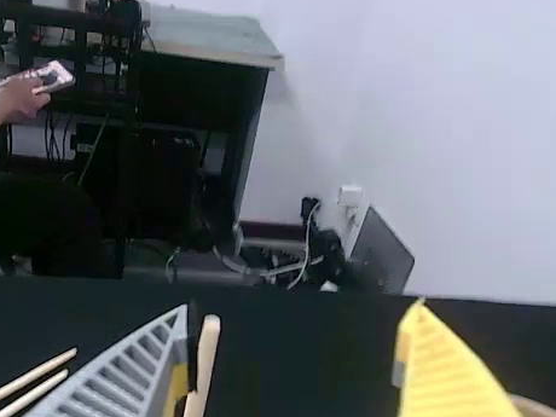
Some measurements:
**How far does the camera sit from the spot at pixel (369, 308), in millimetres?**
Close to 550 mm.

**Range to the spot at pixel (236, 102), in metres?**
I'd estimate 1.628 m.

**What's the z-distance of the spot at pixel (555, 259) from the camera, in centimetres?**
Its depth is about 90.3 cm.

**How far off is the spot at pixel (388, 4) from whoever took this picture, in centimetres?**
The camera is 147.1 cm from the spot at pixel (388, 4).

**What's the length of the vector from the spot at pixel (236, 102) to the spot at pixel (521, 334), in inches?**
About 47.4 in apart.

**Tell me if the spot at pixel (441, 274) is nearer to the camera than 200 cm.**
yes

